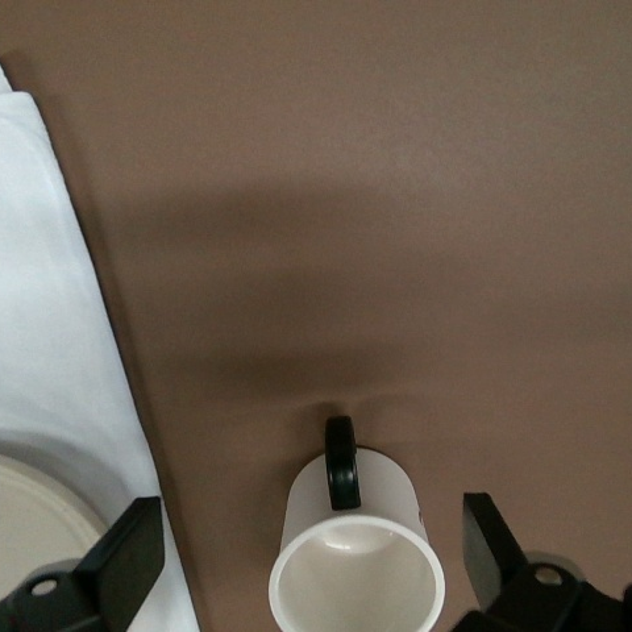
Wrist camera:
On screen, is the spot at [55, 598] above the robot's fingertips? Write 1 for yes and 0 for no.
0

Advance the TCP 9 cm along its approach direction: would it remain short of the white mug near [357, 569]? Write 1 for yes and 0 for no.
1

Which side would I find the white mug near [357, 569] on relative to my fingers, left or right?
right

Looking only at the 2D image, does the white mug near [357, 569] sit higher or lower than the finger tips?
lower

